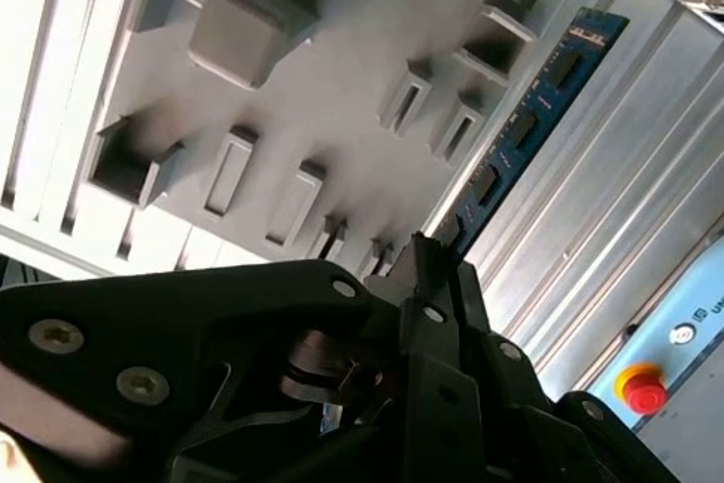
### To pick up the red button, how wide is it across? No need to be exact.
3 cm

